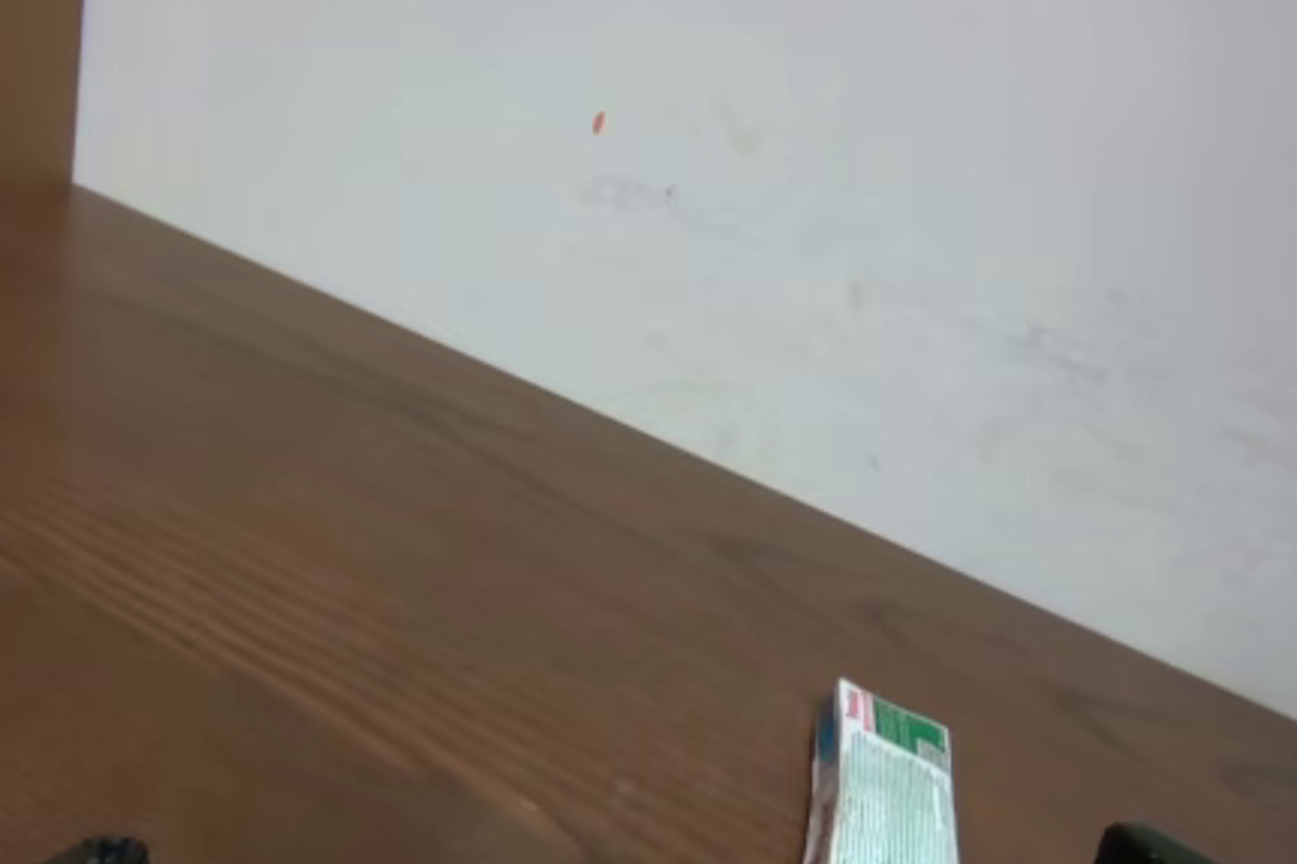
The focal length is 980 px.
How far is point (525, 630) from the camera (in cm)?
41.9
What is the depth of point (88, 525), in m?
0.385
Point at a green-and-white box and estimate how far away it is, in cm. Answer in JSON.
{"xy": [883, 853], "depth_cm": 32.7}
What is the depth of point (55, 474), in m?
0.406
